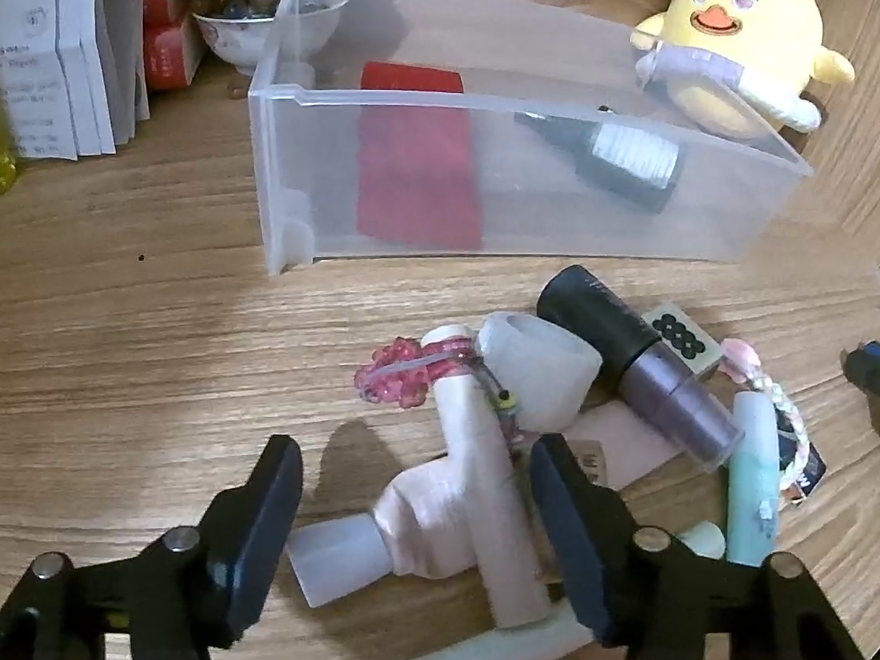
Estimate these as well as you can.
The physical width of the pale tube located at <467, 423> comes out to 1.4 cm.
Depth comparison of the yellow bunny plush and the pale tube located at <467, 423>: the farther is the yellow bunny plush.
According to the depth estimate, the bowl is 25.0 cm from the camera.
